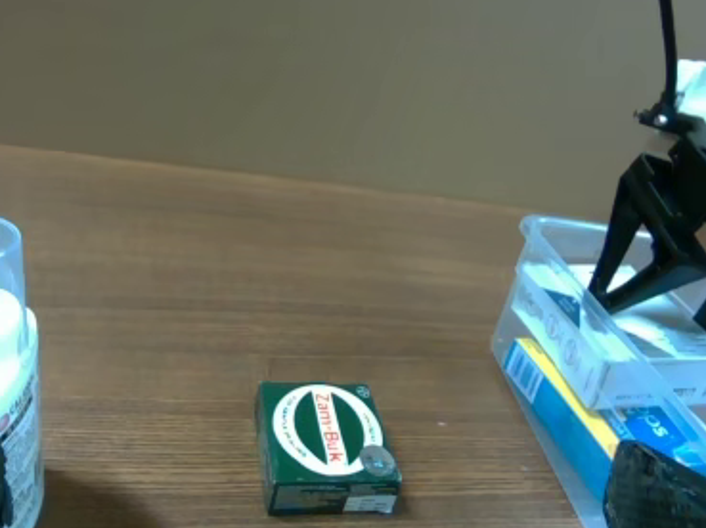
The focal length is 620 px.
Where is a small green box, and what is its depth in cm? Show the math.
Pixel: (324, 458)
Edge pixels: (326, 385), (329, 512)
Apparent span = √((329 − 326)² + (512 − 385)²) = 127 px
Actual span ≈ 6.3 cm
Distance from the camera = focal length × actual span ÷ apparent span = 620 × 6.3 ÷ 127 = 30.8 cm
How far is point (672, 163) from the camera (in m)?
0.303
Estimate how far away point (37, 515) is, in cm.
25.9
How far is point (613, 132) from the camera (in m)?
0.666
